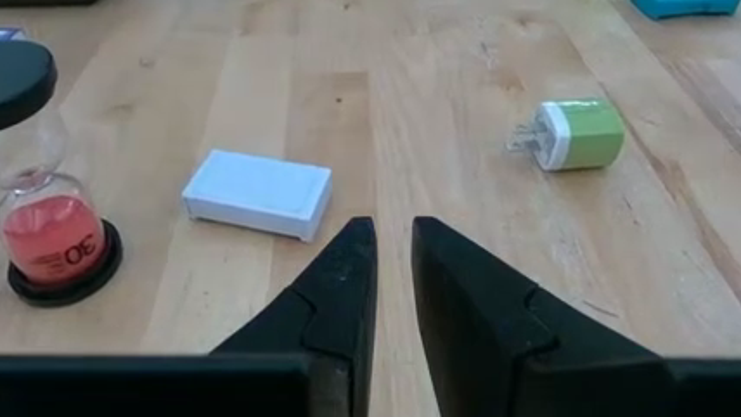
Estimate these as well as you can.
[request] Which direction in the camera image, left or right, would you advise sending the gripper so it ends up farther from the white block located at (257, 192)?
[reply] right
[request] Would a gripper starting at the right edge of the image have more or less risk of hitting the white block located at (257, 192) than one at the left edge?
[reply] less
